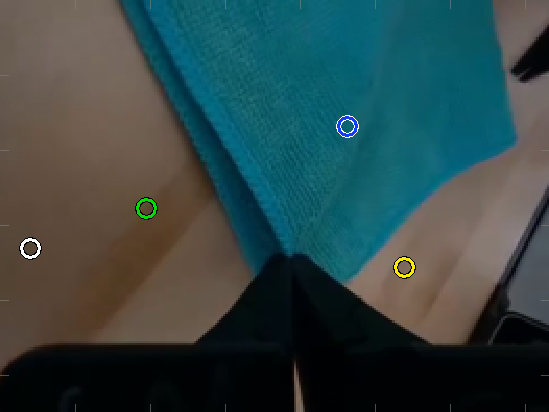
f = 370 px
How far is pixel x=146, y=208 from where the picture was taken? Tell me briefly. Maybe 9.4 cm.
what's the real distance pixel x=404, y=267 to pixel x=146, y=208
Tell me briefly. 11.9 cm
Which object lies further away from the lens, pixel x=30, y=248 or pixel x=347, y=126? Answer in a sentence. Pixel x=347, y=126, it's more distant.
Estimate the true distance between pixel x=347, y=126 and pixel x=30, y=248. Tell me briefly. 10.2 cm
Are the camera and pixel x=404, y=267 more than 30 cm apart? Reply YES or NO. NO.
